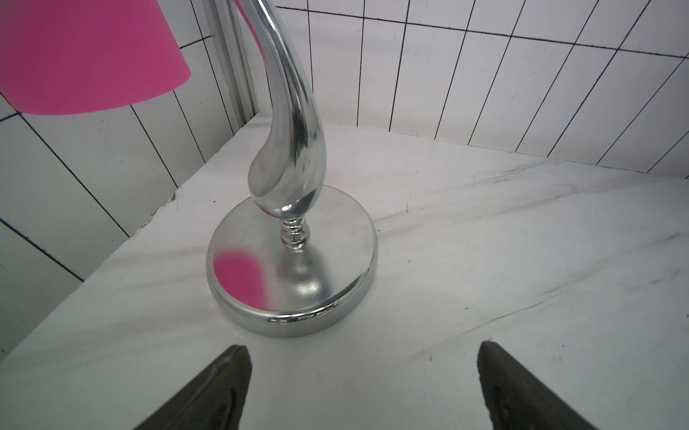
Query: Should the TCP slide left or right to align with the chrome stand @ (x=295, y=283)?
Result: Left
Query: how far in front of the tool tip is the chrome stand @ (x=295, y=283), along the approach
Result: 7.8 cm
